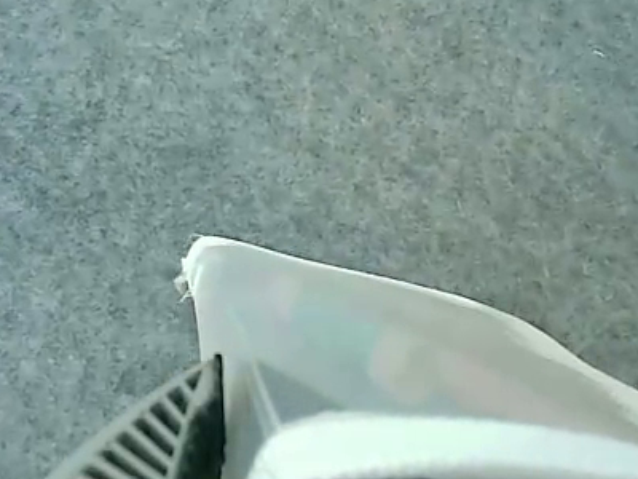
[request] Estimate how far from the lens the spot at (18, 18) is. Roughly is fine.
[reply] 285 mm
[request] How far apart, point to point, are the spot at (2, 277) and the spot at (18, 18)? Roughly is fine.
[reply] 101 mm
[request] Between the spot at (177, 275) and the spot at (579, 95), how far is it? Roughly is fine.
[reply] 182 mm
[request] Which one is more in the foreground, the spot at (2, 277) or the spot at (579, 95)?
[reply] The spot at (2, 277)
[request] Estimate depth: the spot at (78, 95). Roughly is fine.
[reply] 281 mm
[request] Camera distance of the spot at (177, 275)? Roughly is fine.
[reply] 271 mm
